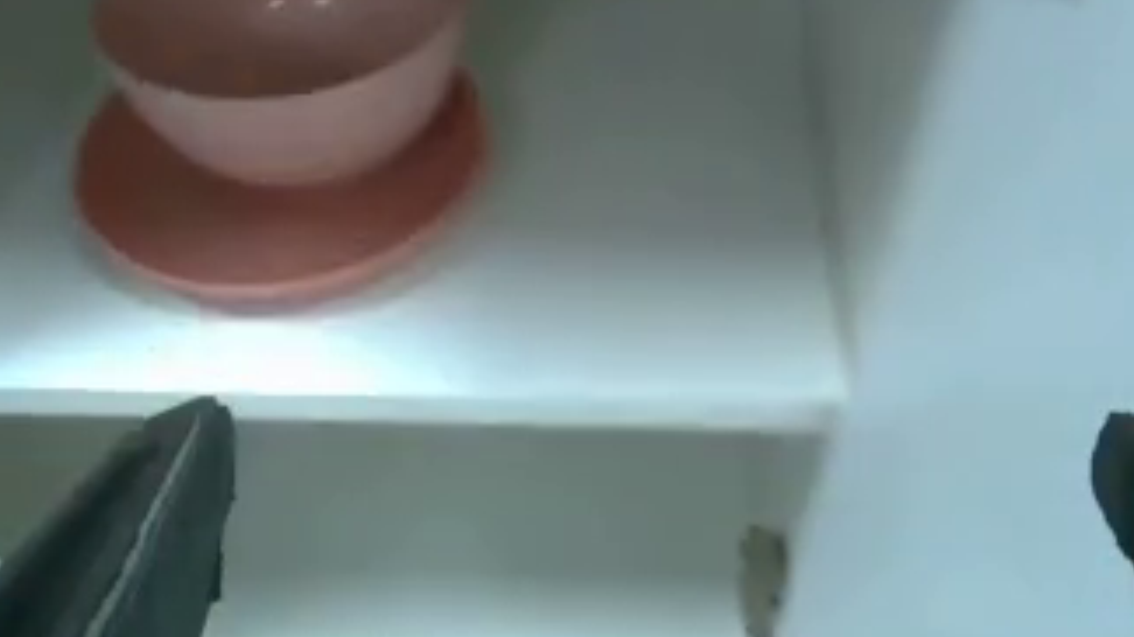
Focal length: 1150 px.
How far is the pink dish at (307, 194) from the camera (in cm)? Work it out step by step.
True size ~ 15.7 cm
Endpoints: (82, 208), (473, 184)
Size in pixels = sqrt((473 - 82)**2 + (208 - 184)**2) = 392 px
Depth = focal length * true size / size in pixels = 1150 * 15.7 / 392 = 46.1 cm
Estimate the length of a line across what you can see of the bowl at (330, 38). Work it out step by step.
True size ~ 14.1 cm
Endpoints: (99, 38), (460, 38)
Size in pixels = 460 - 99 = 361 px
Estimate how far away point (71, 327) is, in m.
0.44
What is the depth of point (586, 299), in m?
0.46
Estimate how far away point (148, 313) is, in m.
0.45
